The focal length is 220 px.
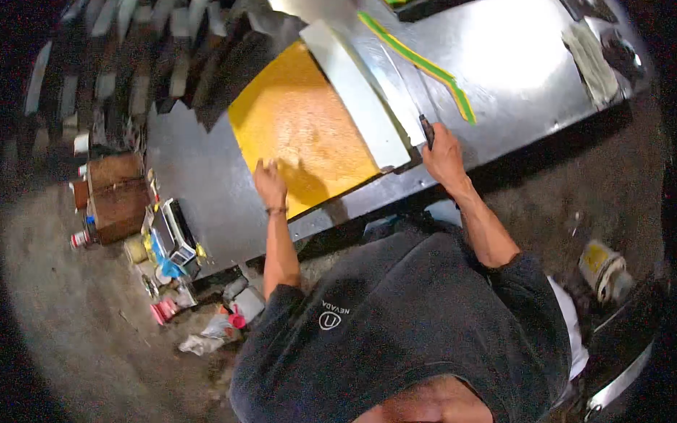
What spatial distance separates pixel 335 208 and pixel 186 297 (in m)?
1.530

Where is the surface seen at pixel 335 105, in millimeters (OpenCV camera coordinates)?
(-7, -252, 488)

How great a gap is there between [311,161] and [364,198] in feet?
0.523

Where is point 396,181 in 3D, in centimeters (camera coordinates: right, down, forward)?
(13.8, -7.1, 51.3)

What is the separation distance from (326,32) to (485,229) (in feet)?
1.853

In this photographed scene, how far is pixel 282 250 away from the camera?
0.423m

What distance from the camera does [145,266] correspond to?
162.0cm

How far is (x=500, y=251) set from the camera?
30.8 centimetres

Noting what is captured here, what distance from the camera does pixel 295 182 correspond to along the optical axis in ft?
1.900

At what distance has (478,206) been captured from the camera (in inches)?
12.84

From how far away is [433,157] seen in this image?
36.1 centimetres

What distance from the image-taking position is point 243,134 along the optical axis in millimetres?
606

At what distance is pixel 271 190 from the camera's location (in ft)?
1.534

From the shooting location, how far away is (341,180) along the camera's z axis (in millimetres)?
530

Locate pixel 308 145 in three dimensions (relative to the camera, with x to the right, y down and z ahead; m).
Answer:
(-0.077, -0.165, 0.542)
